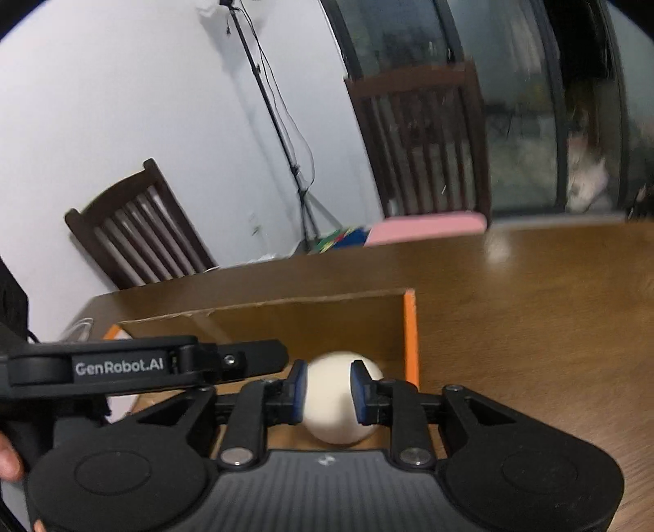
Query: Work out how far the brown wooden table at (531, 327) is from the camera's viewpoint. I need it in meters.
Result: 0.207 meters.
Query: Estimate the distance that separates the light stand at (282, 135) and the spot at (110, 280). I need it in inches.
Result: 44.7 inches.
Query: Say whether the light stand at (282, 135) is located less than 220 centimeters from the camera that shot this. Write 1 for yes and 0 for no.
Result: 1
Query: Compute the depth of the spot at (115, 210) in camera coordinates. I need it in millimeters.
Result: 693 millimeters.
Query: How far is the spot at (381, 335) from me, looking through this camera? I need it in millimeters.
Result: 219 millimeters.
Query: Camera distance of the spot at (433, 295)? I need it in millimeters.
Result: 273 millimeters.
